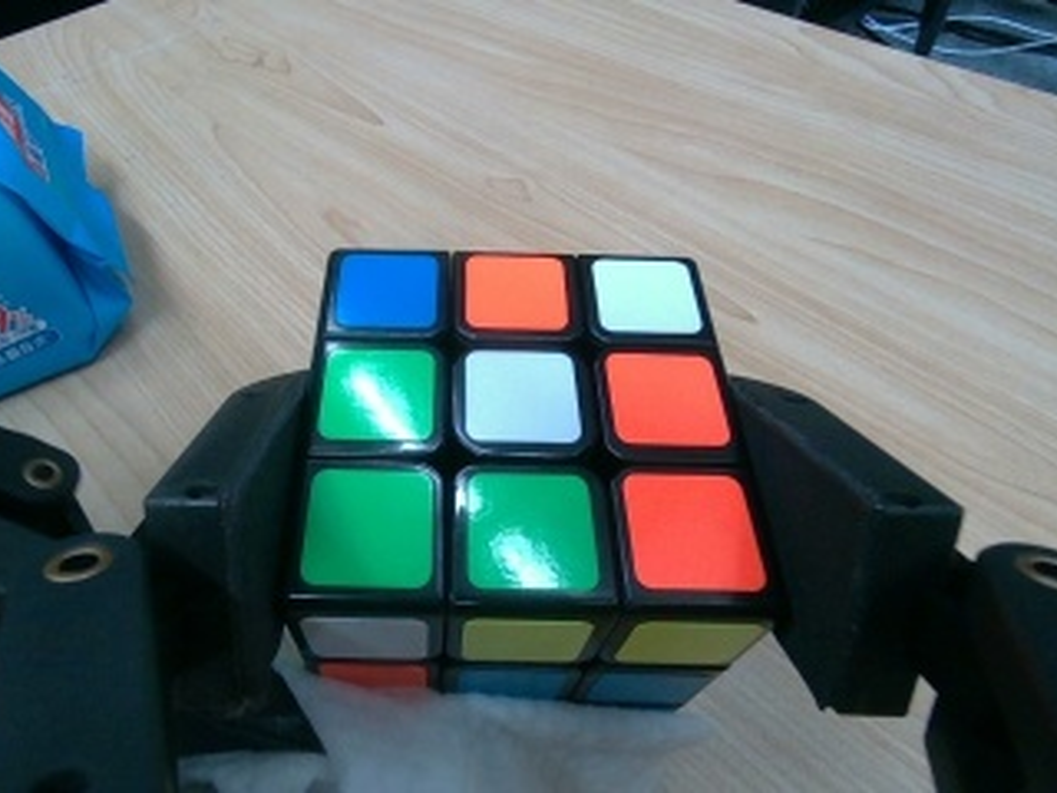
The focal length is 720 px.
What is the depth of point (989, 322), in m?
0.210
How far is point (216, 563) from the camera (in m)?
0.061
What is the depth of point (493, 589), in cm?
7.0
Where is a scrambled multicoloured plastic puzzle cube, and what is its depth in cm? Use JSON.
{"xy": [533, 563], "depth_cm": 7.2}
